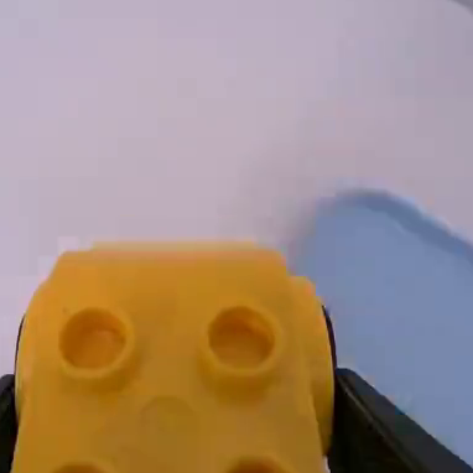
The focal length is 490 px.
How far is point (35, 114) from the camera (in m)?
0.23
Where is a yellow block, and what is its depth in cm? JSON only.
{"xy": [175, 377], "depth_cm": 6.8}
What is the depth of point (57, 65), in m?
0.24
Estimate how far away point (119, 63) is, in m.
0.25
